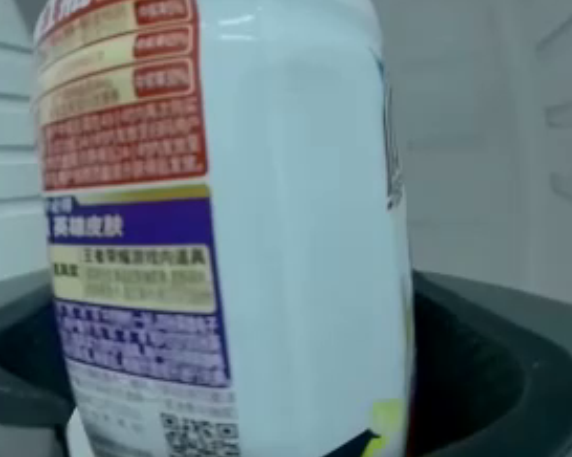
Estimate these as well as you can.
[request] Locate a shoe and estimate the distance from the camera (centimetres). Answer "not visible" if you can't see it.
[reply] not visible
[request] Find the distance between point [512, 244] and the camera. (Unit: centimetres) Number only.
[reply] 22
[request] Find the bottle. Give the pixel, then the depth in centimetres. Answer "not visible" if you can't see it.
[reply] [227, 290], 5 centimeters
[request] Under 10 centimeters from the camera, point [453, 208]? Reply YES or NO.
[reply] NO
